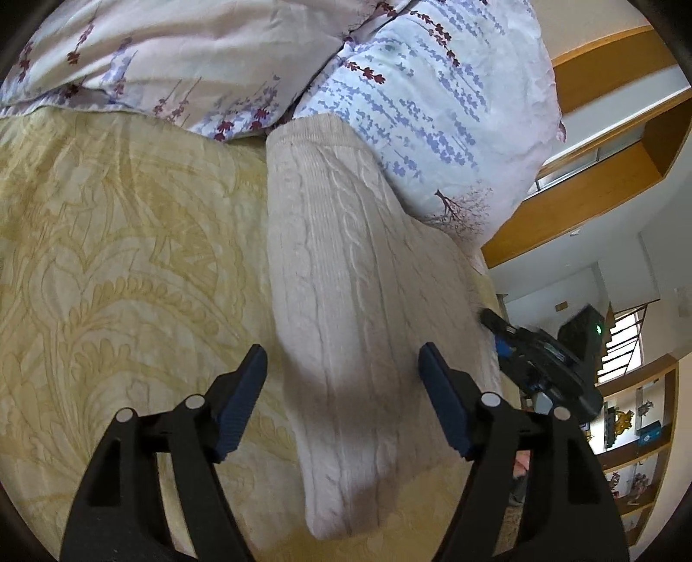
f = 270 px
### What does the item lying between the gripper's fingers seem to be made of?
It seems to be made of a soft knitted fabric.

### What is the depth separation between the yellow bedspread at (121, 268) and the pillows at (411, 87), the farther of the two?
approx. 3.1 inches

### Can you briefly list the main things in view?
Knit garment, floral pillows, yellow bedspread, black grippers, wooden shelves

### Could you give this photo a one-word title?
Laundry

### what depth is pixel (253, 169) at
approx. 6.8 inches

